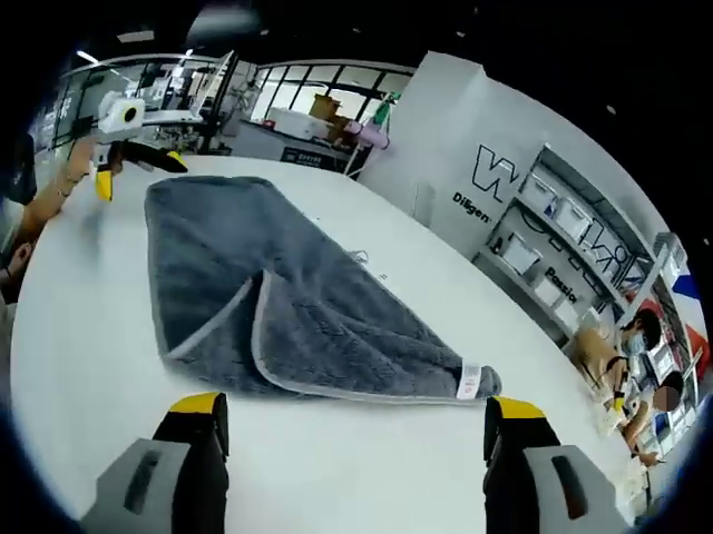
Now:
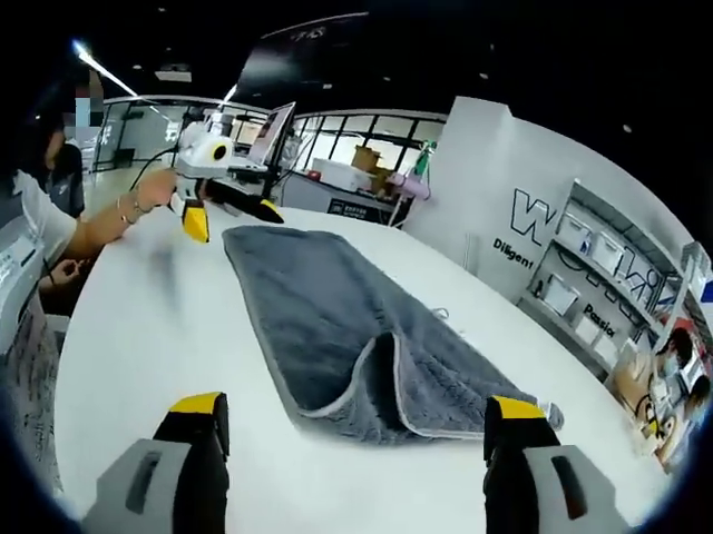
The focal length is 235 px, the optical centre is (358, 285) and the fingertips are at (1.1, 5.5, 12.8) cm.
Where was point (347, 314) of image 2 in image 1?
[242, 256]
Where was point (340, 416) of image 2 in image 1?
[191, 358]
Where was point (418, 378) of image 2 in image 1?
[294, 322]
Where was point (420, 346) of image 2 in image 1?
[317, 289]
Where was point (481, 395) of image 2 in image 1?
[382, 349]
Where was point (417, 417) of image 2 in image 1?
[280, 367]
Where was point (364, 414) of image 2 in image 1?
[219, 358]
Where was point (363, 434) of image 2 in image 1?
[217, 379]
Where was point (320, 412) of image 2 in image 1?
[173, 353]
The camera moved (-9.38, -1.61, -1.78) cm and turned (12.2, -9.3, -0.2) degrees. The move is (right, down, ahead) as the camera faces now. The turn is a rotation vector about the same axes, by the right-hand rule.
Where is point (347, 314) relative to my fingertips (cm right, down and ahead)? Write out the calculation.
Match in image 1: (242, 256)
Lens distortion: too large to triangulate
Depth by eye ≈ 33.2 cm
Right of the camera ≈ -1.7 cm
Down from the camera ≈ 4.0 cm
Offset = (right, down, depth) − fingertips = (-1.7, 4.0, 33.2) − (1.1, 5.5, 12.8) = (-2.8, -1.5, 20.4) cm
If I closed now, would that point be between the fingertips? no
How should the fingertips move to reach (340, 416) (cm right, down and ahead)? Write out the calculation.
Match in image 1: (191, 358)
Lens distortion: too large to triangulate
Depth by eye ≈ 18.3 cm
Right of the camera ≈ -1.6 cm
Down from the camera ≈ 11.5 cm
Offset = (right, down, depth) − fingertips = (-1.6, 11.5, 18.3) − (1.1, 5.5, 12.8) = (-2.7, 6.0, 5.5) cm
If I closed now, would that point be between the fingertips? no
